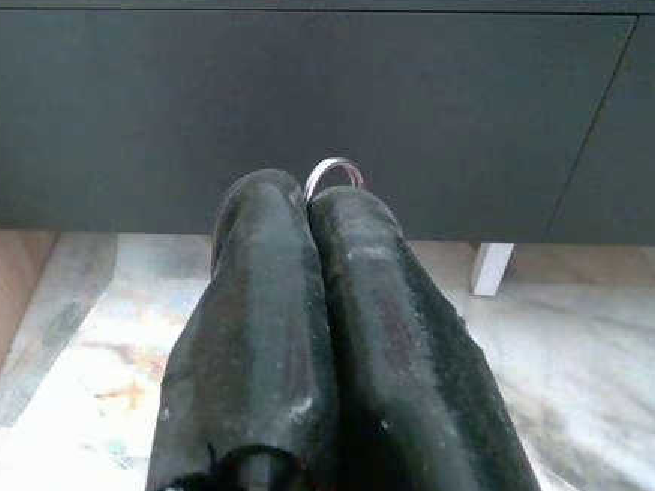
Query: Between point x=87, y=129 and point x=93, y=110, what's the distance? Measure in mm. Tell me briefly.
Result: Roughly 31 millimetres.
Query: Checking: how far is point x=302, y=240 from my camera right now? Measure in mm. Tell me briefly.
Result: Estimated at 71 millimetres.
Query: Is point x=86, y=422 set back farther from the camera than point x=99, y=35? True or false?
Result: True.
